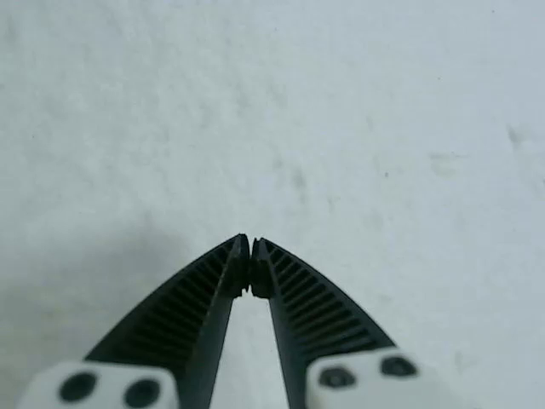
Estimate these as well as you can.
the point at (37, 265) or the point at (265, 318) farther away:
the point at (265, 318)
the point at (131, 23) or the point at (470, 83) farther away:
the point at (470, 83)
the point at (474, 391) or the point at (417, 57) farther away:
the point at (417, 57)
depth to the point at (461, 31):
27.1 centimetres
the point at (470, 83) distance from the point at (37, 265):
26.9 centimetres
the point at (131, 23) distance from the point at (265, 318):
16.2 centimetres
